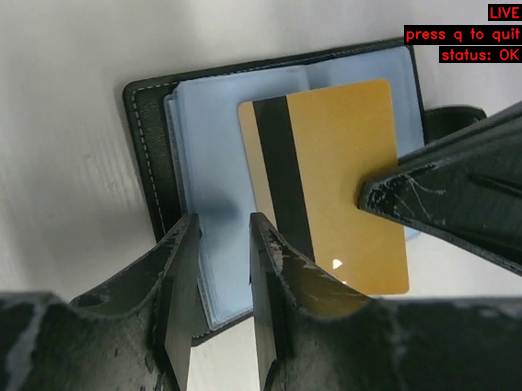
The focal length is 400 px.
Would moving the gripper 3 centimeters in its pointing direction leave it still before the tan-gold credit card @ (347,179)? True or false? False
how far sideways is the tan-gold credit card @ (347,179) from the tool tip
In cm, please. 4.7 centimeters right
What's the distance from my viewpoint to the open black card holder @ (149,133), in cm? About 14.5 centimeters
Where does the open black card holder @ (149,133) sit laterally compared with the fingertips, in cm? 2.7 centimeters left
